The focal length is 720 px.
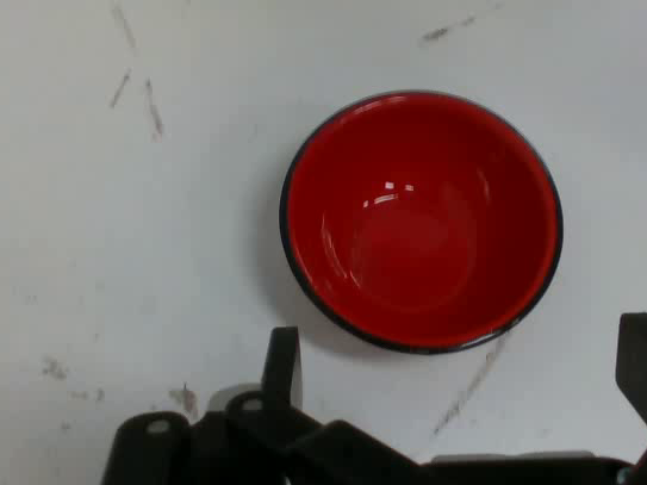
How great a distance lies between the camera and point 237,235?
0.37 m

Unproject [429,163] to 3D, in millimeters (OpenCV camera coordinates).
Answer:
(53, -39, 358)

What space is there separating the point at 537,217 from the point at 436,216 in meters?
0.05

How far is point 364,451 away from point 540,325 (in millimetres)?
265

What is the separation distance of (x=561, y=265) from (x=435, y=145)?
0.09 m

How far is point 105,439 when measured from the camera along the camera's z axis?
329 millimetres

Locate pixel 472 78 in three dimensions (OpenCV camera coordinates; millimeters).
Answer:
(84, -93, 411)

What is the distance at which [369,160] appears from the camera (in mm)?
354

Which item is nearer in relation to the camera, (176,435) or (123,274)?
(176,435)

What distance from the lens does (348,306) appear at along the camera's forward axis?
327mm

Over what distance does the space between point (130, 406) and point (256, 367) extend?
0.06 m

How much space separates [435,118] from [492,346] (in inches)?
4.50

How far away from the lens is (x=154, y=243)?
0.37m

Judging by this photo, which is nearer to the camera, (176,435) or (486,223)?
(176,435)

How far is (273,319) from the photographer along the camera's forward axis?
13.88 inches

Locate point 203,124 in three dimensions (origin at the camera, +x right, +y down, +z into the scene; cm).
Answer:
(-6.5, -6.4, 39.3)

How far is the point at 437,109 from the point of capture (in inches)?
13.49

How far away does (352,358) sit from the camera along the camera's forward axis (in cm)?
34.7

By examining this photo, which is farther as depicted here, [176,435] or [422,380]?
[422,380]

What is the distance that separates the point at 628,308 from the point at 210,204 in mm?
219

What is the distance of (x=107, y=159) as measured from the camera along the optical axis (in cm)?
38.4
